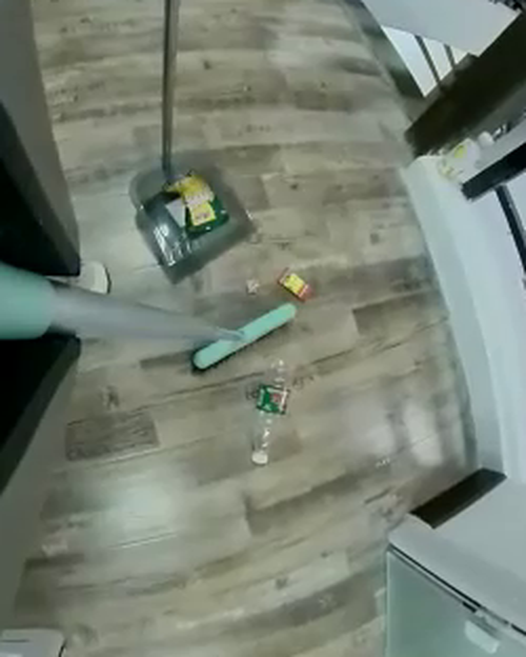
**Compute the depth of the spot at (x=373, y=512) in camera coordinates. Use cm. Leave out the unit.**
82.3

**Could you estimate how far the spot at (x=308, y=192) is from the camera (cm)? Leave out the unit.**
87.4

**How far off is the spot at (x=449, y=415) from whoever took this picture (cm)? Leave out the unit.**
93.0

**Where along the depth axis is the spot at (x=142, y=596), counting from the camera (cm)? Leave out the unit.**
63.1

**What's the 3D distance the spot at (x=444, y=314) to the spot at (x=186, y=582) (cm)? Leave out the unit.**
105.8

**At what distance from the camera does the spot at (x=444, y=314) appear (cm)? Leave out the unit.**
96.6

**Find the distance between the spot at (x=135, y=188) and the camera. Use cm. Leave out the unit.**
73.6

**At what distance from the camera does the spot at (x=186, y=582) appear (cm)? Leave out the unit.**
66.6

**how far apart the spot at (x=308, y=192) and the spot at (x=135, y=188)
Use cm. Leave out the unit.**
48.1

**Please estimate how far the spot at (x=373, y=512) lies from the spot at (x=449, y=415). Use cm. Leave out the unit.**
37.7

